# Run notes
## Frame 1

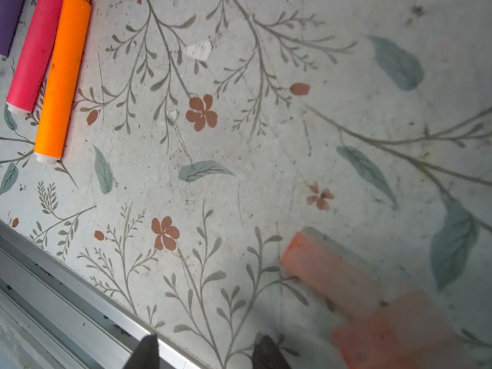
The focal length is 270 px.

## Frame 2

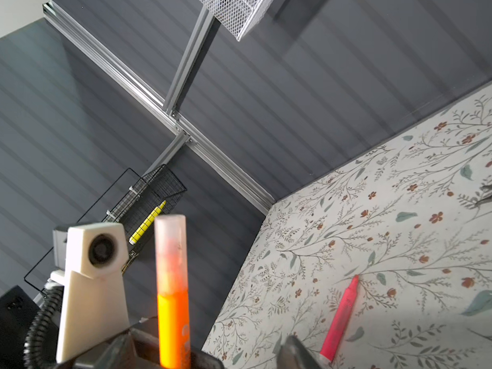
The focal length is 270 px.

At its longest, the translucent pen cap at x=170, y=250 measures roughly 3.5 cm.
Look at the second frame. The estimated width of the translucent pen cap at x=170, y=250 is 1.5 cm.
